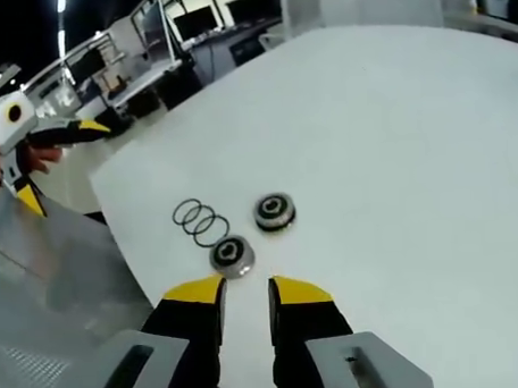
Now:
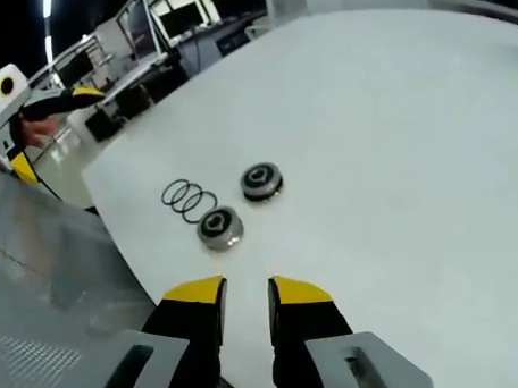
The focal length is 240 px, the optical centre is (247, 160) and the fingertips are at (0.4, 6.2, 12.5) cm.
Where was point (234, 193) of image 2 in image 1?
[247, 220]
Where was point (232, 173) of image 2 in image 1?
[244, 198]
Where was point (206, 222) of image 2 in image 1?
[219, 251]
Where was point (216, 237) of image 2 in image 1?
[228, 266]
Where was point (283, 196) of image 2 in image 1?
[295, 226]
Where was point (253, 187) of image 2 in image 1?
[267, 218]
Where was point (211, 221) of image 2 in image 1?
[224, 250]
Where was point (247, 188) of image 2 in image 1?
[260, 218]
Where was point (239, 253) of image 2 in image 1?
[249, 280]
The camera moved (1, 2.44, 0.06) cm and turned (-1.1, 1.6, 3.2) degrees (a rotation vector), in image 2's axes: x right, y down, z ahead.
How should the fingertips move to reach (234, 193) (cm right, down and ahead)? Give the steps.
Match in image 1: (247, 220)
Lens distortion: small
With the camera's turn undone = (247, 220) rotated by (1.1, -1.6, -3.2) degrees = (244, 215)
Disparity in y = 215 − 193 = 22 px
Pixels from centre = 215 − 160 = 55 px
Depth = (focal length × move down − pixels from centre × move ahead) / disparity = (240 × 2.44 − 55 × 0.06) / 22 = (585.6 − 3.3) / 22 = 582.3 / 22 = 26.5 cm
Right of the camera = (x − centre x) × depth / focal length = (234 − 247) × 26.5 / 240 = -1.4 cm
Down from the camera = (y − centre y) × depth / focal length = (193 − 160) × 26.5 / 240 = 3.6 cm
Offset = (right, down, depth) − fingertips = (-1.4, 3.6, 26.5) − (0.4, 6.2, 12.5) = (-1.8, -2.6, 14.0) cm
Is that point where the fingertips would close? no
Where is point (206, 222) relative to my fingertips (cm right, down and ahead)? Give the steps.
Match in image 1: (219, 251)
Lens distortion: small
With the camera's turn undone = (219, 251) rotated by (1.1, -1.6, -3.2) degrees = (217, 248)
Disparity in y = 248 − 222 = 26 px
Pixels from centre = 248 − 160 = 88 px
Depth = (focal length × move down − pixels from centre × move ahead) / disparity = (240 × 2.44 − 88 × 0.06) / 26 = (585.6 − 5.28) / 26 = 580.32 / 26 = 22.3 cm
Right of the camera ≈ -3.9 cm
Down from the camera ≈ 6.0 cm
Offset = (right, down, depth) − fingertips = (-3.9, 6.0, 22.3) − (0.4, 6.2, 12.5) = (-4.3, -0.2, 9.8) cm
Is that point where the fingertips would close? no
